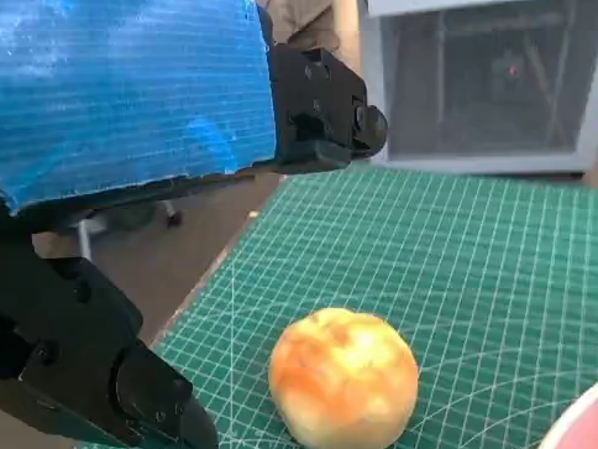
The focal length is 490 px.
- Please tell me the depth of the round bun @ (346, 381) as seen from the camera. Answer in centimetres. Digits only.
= 22.5
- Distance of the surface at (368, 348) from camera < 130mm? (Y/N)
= N
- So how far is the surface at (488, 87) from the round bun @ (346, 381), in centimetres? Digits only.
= 132.9
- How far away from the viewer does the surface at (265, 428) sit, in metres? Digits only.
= 0.258
